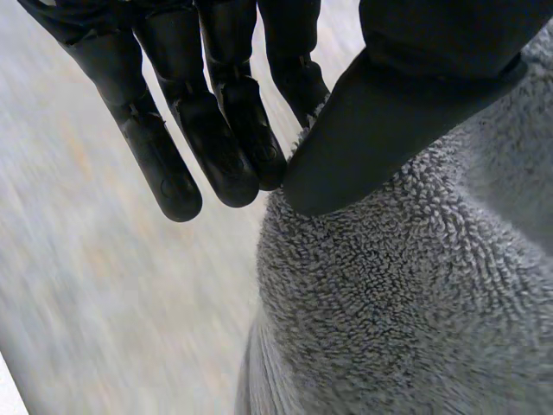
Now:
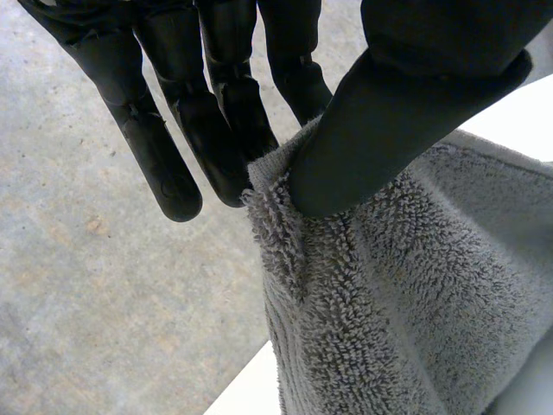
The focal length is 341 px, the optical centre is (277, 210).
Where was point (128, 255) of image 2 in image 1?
[200, 261]
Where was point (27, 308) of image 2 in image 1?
[86, 286]
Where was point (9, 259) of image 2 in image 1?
[86, 230]
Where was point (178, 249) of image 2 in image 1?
[254, 270]
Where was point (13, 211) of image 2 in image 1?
[105, 182]
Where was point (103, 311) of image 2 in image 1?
[157, 314]
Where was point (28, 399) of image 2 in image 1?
[56, 385]
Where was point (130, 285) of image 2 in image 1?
[193, 295]
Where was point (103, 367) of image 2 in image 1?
[139, 376]
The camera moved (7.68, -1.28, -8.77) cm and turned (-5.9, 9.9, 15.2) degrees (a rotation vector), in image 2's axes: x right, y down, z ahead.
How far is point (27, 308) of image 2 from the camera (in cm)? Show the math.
Match in image 1: (86, 286)
Lens distortion: small
Corrected for the turn = (86, 286) rotated by (5.9, -9.9, -15.2) degrees = (33, 316)
Disparity in y = 316 − 308 = 8 px, too small to triangulate
Depth by eye ≈ 58.8 cm
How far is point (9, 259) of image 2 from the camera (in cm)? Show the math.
Match in image 1: (86, 230)
Lens distortion: small
Corrected for the turn = (86, 230) rotated by (5.9, -9.9, -15.2) degrees = (11, 259)
Disparity in x = 11 − 9 = 2 px, too small to triangulate
Depth by eye ≈ 58.6 cm
